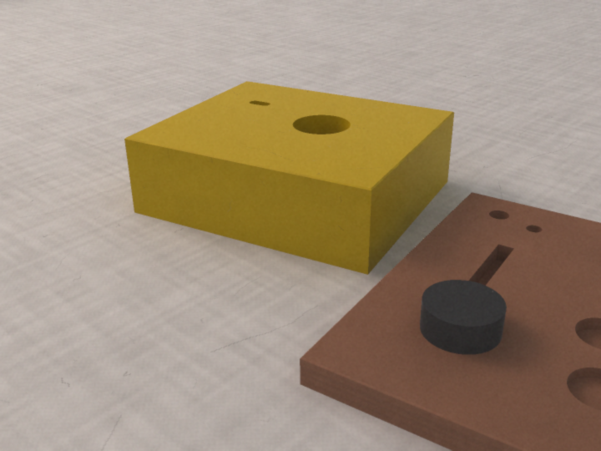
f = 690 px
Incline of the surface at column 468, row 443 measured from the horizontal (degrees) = 90
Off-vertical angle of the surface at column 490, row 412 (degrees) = 90
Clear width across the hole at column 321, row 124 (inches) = 1.0
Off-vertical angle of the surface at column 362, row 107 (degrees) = 90
